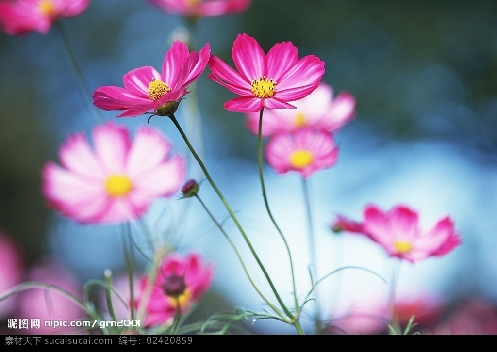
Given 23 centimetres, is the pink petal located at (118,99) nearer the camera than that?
no
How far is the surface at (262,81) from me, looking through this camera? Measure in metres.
0.412 metres
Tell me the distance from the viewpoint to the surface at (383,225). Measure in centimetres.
45.4 centimetres
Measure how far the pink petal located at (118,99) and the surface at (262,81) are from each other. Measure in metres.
0.077 metres
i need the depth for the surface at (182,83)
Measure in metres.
0.388 metres
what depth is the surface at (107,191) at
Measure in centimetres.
49.1 centimetres
